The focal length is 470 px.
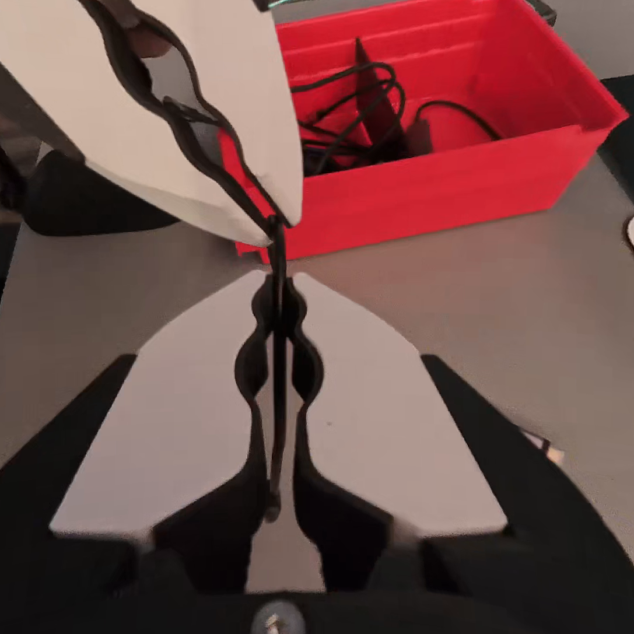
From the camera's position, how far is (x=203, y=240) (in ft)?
1.430

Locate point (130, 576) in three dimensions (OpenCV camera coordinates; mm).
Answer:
(-24, 33, 59)

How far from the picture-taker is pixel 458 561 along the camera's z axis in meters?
0.063

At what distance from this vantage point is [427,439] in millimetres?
80

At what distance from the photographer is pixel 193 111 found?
1.660ft

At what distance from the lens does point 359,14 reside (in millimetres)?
439

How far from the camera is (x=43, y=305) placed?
0.404 metres

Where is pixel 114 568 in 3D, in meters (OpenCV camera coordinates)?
(-0.026, 0.032, 0.059)

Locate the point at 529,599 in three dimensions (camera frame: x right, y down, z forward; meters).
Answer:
(0.025, 0.034, 0.060)

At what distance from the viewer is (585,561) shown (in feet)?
0.211

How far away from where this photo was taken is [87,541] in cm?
6.2

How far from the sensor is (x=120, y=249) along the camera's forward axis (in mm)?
434
